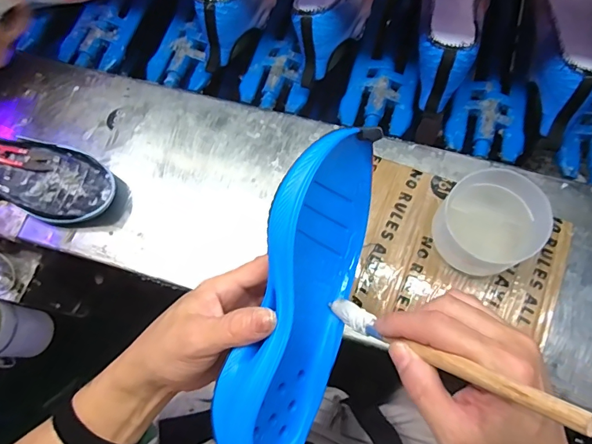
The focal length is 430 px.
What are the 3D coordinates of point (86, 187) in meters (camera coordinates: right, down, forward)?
(-0.249, -0.042, 0.504)

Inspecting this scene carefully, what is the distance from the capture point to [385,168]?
493mm

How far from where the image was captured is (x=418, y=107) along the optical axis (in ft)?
1.760

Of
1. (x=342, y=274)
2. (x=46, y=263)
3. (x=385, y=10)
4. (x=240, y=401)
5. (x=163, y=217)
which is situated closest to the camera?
(x=240, y=401)

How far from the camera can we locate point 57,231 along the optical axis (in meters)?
0.500

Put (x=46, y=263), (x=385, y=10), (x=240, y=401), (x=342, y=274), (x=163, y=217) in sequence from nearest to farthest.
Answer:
(x=240, y=401) → (x=342, y=274) → (x=163, y=217) → (x=46, y=263) → (x=385, y=10)

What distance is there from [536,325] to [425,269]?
11.9cm

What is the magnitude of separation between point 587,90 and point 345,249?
1.120 ft

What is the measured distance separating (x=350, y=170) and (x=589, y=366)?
323mm

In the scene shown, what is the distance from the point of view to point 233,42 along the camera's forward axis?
556 mm

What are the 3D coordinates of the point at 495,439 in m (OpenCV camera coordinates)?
(0.108, 0.117, 0.236)

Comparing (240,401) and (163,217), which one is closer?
(240,401)

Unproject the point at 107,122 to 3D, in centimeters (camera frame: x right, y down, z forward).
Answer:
(-24.5, -13.0, 54.8)

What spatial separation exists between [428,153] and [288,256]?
0.285 meters

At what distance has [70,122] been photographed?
1.804 ft

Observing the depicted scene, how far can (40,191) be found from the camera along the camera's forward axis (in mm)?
499

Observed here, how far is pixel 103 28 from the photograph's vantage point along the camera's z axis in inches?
24.75

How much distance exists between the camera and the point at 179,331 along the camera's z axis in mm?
308

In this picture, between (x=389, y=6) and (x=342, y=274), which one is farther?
(x=389, y=6)

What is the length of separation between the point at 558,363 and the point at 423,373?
0.860ft

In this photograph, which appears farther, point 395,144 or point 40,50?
point 40,50

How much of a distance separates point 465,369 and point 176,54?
0.561m

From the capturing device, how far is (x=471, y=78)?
570 millimetres
